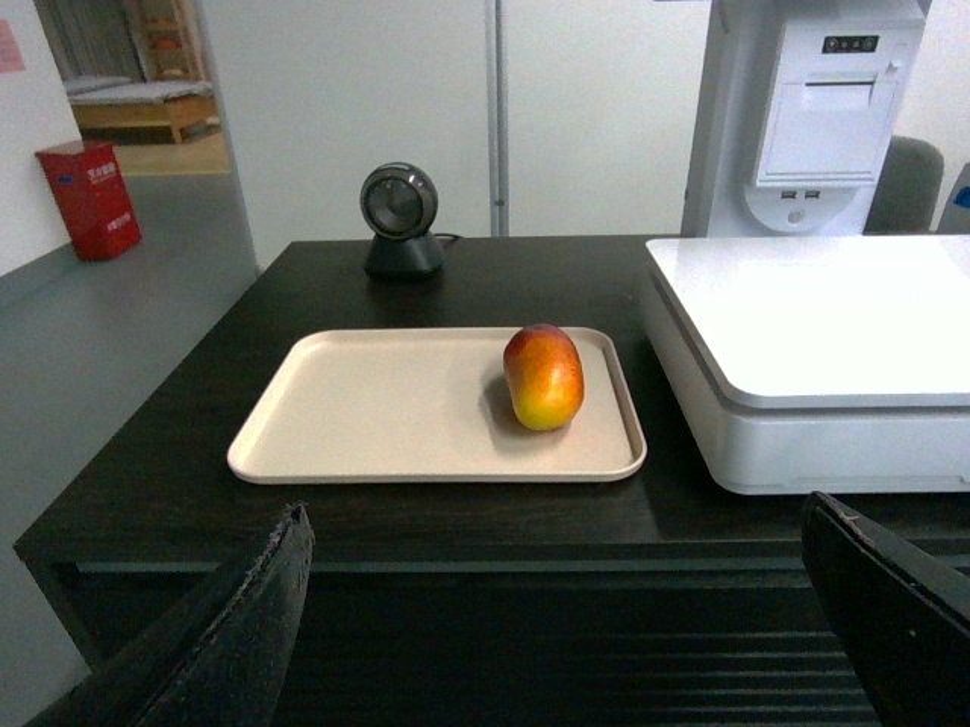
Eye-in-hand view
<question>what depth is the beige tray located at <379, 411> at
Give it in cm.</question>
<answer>50.0cm.</answer>
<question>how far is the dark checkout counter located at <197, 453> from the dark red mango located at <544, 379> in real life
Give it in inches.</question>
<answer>10.6in.</answer>
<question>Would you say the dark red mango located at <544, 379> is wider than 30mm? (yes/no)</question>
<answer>Yes.</answer>
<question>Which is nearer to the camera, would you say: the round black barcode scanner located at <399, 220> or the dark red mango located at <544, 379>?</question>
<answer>The dark red mango.</answer>
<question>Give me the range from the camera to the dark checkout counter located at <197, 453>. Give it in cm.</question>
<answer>46.2cm.</answer>
